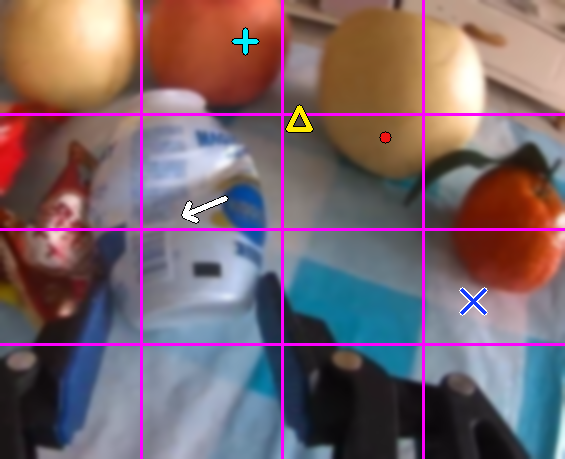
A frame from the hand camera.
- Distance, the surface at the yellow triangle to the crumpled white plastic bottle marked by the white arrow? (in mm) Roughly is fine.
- 113 millimeters.
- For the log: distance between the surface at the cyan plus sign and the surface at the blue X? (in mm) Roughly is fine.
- 154 millimeters.
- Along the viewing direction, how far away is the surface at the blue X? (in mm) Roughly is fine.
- 154 millimeters.
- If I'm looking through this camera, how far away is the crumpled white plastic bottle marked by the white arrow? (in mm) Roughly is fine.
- 117 millimeters.
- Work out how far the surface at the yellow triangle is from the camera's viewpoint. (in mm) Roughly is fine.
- 207 millimeters.
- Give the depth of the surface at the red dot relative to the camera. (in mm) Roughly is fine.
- 158 millimeters.
